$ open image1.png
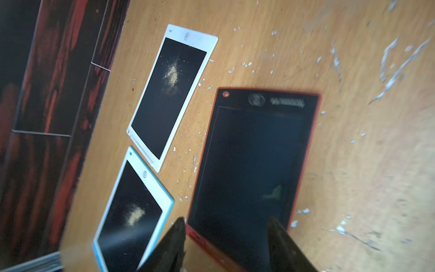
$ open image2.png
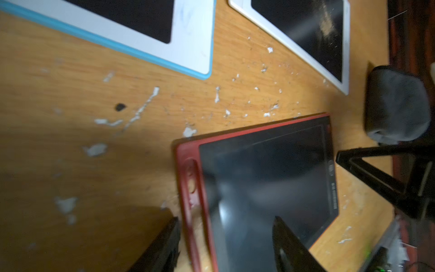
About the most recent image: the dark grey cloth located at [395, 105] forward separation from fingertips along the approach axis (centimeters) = 23.5
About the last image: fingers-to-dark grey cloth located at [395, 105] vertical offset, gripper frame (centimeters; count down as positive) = -0.4
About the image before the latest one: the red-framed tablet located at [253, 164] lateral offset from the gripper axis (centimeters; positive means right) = 4.0
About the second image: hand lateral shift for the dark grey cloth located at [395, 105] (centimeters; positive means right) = 34.5
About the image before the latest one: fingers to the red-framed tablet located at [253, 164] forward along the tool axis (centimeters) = 9.4
